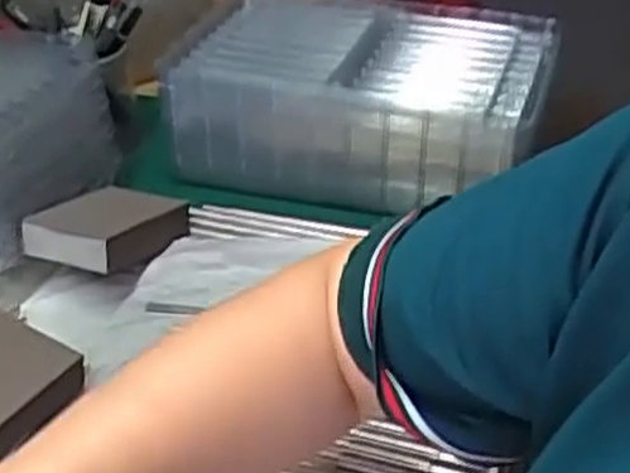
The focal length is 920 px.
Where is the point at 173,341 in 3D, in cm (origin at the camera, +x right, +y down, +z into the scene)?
(-5.8, 4.3, 37.7)

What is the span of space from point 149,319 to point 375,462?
0.191 m

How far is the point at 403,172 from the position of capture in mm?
665

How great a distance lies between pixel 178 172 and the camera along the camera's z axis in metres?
0.740

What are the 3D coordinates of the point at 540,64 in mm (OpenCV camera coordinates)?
(165, -125, 668)

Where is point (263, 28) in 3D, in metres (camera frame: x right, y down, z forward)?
(-0.042, -0.168, 0.742)

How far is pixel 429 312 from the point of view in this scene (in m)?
0.330

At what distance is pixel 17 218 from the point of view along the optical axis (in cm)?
62.2

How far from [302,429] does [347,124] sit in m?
0.320

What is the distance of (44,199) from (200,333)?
0.298m

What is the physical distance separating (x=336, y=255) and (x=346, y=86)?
283mm

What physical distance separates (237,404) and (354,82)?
35.1 centimetres

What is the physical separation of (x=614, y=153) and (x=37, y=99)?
0.487 meters

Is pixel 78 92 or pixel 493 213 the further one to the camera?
pixel 78 92

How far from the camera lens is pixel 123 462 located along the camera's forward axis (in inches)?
12.83

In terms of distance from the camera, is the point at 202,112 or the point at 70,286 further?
the point at 202,112

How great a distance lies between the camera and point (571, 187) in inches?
11.12

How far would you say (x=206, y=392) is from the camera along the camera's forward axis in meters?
0.358

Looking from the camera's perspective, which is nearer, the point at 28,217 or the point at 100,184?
the point at 28,217

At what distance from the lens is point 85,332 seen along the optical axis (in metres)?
0.575

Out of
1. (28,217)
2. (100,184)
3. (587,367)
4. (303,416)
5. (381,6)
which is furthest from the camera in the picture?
(381,6)

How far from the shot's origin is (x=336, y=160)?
682 mm

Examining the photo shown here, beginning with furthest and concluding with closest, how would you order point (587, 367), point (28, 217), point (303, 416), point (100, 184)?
point (100, 184), point (28, 217), point (303, 416), point (587, 367)
